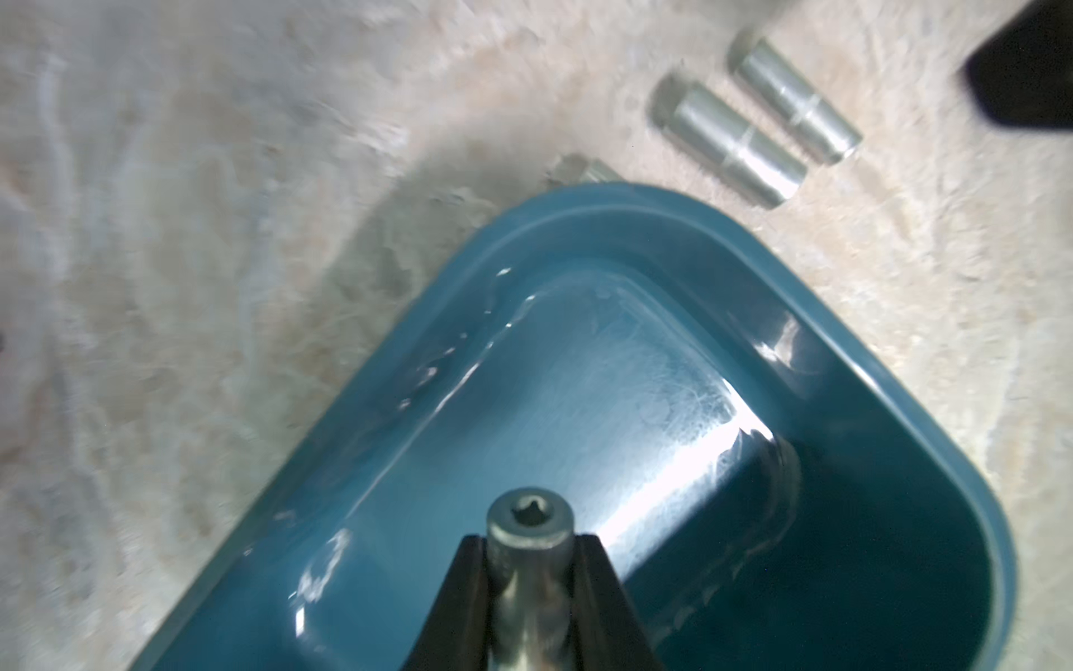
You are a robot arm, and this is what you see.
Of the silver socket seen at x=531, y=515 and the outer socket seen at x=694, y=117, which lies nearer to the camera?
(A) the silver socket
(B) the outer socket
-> A
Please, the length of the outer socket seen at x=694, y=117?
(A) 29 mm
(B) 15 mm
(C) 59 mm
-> C
